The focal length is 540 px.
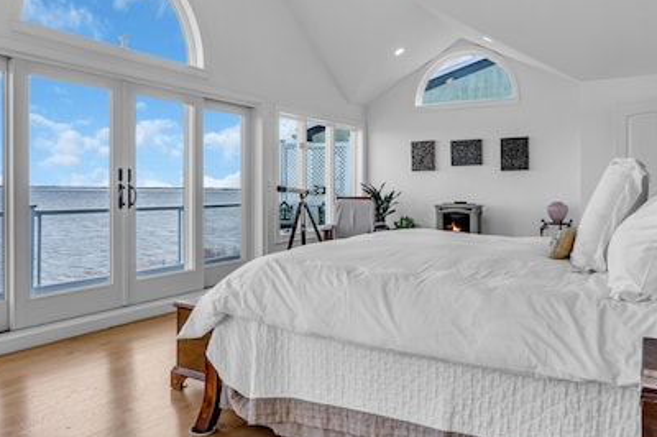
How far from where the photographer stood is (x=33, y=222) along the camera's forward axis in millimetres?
3700

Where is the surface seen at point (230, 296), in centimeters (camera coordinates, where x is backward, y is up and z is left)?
(-226, -32, 41)

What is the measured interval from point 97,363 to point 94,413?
77 cm

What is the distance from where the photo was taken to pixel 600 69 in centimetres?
573

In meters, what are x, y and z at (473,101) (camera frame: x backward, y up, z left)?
(-7.12, 1.57, -1.93)

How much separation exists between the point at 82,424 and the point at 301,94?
4.54 meters

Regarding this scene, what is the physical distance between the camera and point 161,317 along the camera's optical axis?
14.6 ft

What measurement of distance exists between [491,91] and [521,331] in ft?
19.4

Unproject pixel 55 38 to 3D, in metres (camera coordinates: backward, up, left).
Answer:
(-3.59, 1.24, 1.88)

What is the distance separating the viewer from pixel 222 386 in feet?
7.91

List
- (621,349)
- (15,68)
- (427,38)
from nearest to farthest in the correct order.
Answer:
(621,349) → (15,68) → (427,38)

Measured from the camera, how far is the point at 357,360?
2.03 meters

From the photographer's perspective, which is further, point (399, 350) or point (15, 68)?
point (15, 68)

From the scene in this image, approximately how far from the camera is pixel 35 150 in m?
3.68

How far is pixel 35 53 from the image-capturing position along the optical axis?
3.49m

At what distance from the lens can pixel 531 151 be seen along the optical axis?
6822 mm

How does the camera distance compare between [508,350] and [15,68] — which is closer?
[508,350]

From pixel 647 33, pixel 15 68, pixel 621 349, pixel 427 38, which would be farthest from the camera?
pixel 427 38

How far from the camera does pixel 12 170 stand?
3.50m

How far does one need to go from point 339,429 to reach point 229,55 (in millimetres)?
3965

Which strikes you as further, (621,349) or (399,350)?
(399,350)

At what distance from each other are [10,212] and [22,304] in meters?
0.62

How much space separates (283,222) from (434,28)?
2.96 meters
